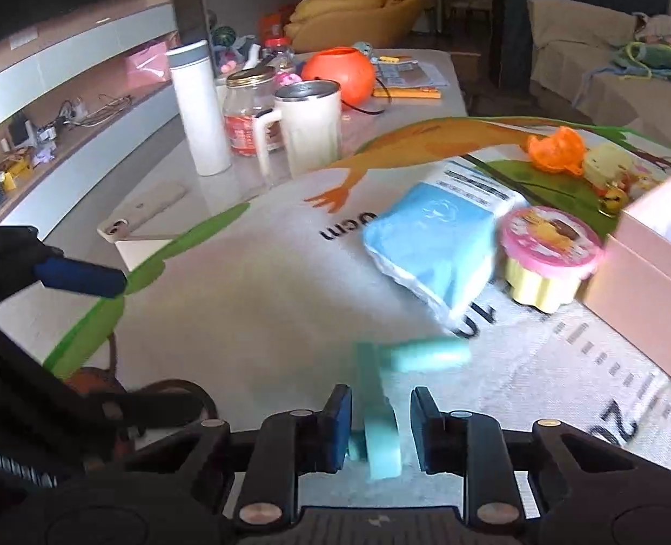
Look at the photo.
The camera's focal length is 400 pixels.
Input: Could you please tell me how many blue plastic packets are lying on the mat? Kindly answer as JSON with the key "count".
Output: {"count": 1}
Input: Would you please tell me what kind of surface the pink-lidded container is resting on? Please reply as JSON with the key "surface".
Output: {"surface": "a light-coloured mat printed with numbers and colourful pictures"}
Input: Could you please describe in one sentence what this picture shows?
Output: A black gripper is positioned around a teal object on a printed mat, with a blue packet, a pink-lidded container, drinkware and other household items around it in a living room.
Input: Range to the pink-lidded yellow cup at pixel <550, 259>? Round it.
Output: 18 cm
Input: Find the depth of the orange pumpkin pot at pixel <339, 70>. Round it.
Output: 71 cm
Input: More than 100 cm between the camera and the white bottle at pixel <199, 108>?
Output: No
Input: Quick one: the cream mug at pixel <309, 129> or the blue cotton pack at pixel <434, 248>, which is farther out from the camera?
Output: The cream mug
